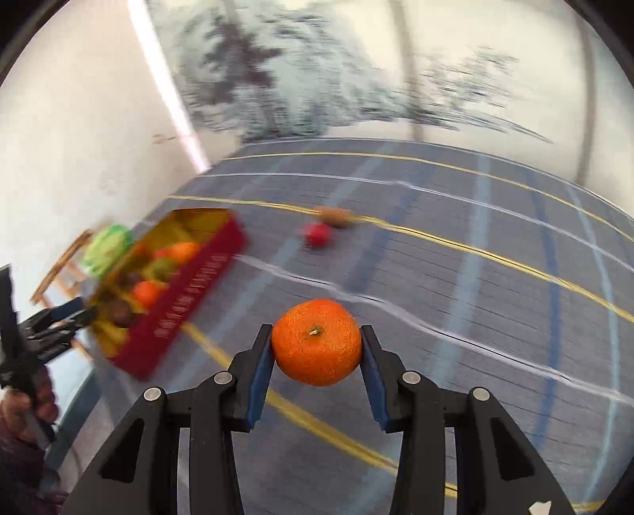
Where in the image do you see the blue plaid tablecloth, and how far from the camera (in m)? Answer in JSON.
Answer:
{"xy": [476, 277], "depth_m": 0.200}

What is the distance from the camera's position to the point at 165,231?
1.200ft

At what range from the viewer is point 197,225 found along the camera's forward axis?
36.5 cm

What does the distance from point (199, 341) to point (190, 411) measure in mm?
181

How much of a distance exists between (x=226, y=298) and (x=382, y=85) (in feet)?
2.121

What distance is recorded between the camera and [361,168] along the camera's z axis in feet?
1.345

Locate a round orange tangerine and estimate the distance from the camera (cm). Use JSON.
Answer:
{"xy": [317, 340], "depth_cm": 9.5}

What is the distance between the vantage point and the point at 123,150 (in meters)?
0.751

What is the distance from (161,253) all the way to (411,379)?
362mm

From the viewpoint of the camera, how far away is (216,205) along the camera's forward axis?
443mm

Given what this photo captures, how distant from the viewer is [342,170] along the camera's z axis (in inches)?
16.52

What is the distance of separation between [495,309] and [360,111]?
2.121ft

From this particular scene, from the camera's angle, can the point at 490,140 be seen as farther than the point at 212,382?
Yes

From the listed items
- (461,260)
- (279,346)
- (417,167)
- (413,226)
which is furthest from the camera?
(417,167)

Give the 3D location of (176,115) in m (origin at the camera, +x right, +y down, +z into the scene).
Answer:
(-0.689, -0.757, 0.882)

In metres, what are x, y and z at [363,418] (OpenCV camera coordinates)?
(0.033, 0.103, 0.144)

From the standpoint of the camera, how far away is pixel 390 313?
0.199 metres

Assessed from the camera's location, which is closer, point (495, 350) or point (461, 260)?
point (495, 350)

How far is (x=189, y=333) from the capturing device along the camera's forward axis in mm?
232
